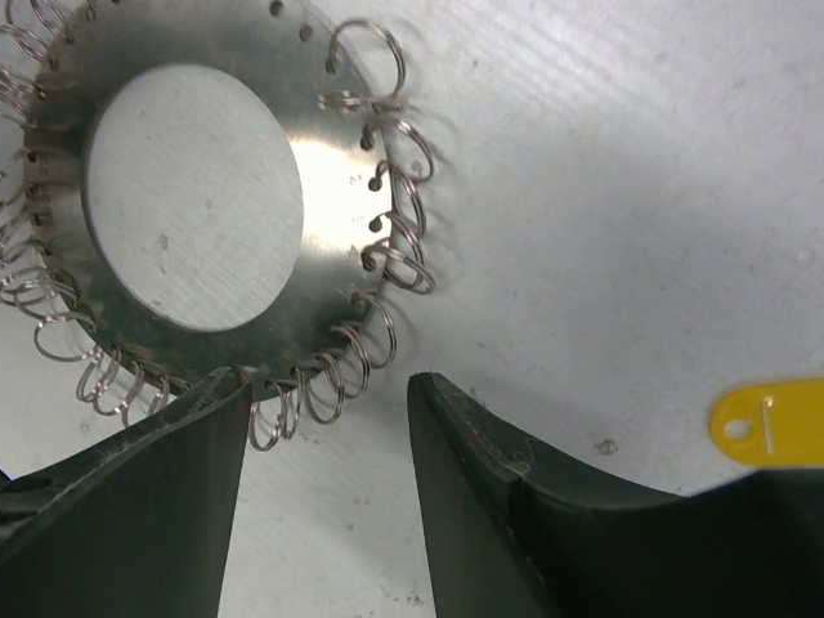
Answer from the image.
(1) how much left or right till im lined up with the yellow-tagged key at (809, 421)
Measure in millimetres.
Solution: Probably 119 mm right.
